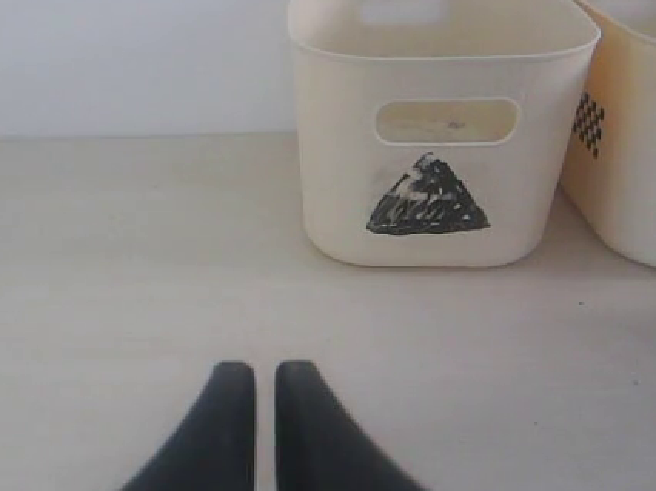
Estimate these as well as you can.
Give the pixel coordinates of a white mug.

Not in frame

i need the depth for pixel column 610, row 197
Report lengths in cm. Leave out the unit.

50.5

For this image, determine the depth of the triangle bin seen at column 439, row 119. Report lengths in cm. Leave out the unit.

48.2

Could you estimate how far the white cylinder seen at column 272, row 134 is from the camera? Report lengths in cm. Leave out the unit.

No white cylinder visible

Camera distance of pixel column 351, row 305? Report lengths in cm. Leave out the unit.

46.2

